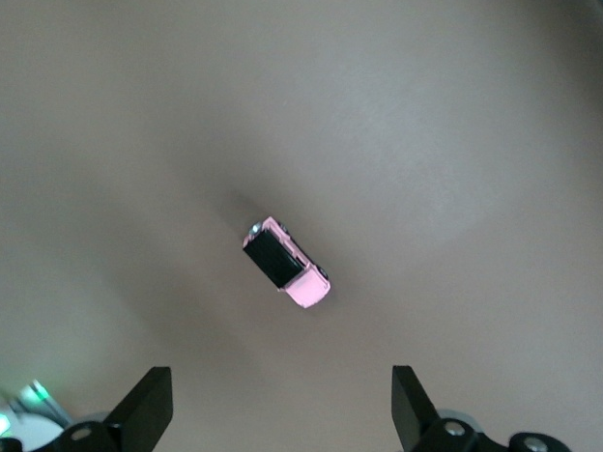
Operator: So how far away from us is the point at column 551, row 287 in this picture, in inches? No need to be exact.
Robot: That's 19 in.
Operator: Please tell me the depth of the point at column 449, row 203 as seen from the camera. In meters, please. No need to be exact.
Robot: Looks like 0.49 m.
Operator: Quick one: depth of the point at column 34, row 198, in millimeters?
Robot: Roughly 531 mm.
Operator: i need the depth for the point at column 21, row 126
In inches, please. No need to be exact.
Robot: Looks like 20 in.
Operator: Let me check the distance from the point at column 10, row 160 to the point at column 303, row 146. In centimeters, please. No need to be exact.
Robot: Roughly 41 cm in a straight line.
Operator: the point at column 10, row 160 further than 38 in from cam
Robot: no
